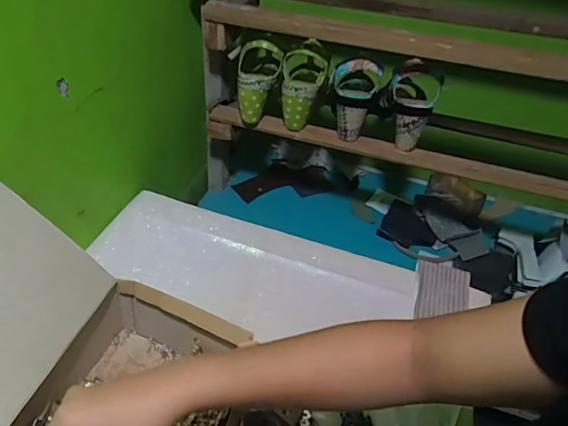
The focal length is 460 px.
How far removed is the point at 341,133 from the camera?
0.827 m

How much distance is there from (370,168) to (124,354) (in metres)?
0.815

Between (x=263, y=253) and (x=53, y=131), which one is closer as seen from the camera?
(x=53, y=131)

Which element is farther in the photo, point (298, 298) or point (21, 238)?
point (298, 298)

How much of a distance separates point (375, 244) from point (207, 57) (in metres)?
0.522

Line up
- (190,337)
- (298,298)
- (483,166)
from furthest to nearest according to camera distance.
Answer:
(483,166), (298,298), (190,337)

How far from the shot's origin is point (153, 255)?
2.419 ft

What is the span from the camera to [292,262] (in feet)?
2.451

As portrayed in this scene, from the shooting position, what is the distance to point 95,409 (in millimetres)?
313

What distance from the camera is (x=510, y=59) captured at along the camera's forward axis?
682 millimetres

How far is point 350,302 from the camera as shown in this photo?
2.356ft

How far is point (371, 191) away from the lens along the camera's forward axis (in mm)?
1162

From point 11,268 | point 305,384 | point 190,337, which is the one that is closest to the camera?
point 305,384

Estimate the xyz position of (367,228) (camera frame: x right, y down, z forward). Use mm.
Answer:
(184, 35, 1040)

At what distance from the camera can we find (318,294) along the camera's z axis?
720mm

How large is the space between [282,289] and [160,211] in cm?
26.2

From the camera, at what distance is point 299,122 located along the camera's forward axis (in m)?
0.846

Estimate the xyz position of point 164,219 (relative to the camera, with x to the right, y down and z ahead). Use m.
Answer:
(-0.209, 0.012, 0.795)

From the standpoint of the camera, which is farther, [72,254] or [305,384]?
[72,254]

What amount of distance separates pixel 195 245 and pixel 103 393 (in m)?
0.443

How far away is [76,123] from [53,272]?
0.751 ft

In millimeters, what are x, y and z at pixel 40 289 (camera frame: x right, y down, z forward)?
(-277, 88, 505)

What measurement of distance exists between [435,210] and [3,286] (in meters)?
0.863
